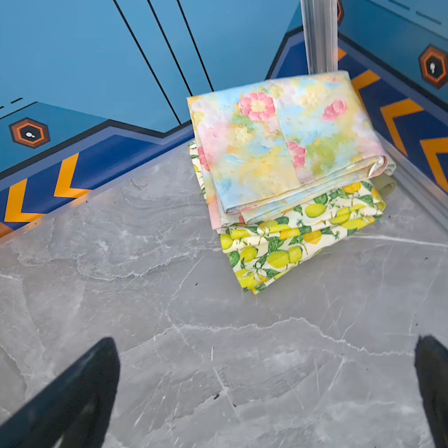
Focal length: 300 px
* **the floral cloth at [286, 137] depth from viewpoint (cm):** 37.8
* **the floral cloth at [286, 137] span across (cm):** 20.7
